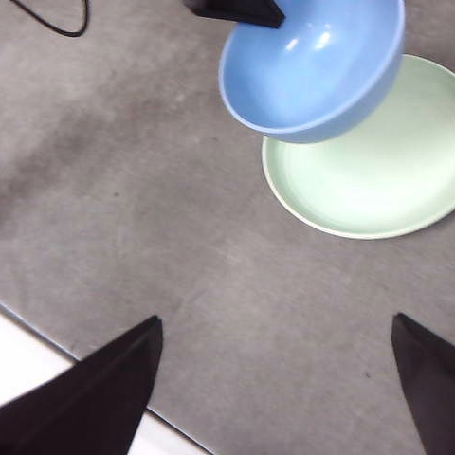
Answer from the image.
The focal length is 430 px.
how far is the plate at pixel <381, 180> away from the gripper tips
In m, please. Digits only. 0.294
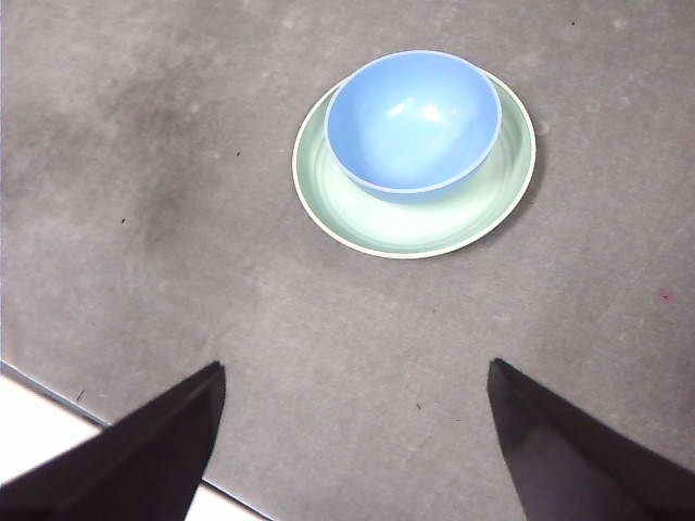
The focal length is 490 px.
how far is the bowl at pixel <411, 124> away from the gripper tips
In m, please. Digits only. 0.360
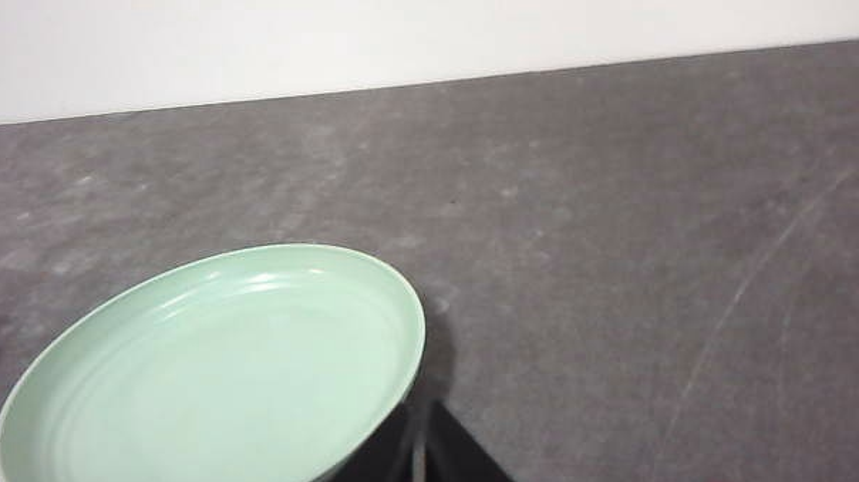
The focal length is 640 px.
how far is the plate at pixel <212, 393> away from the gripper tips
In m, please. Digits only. 0.222
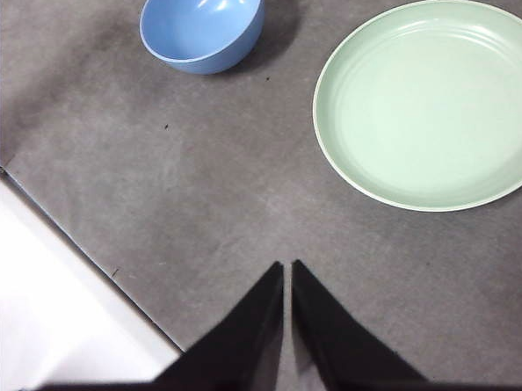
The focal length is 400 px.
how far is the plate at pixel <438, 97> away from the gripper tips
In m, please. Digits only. 0.285
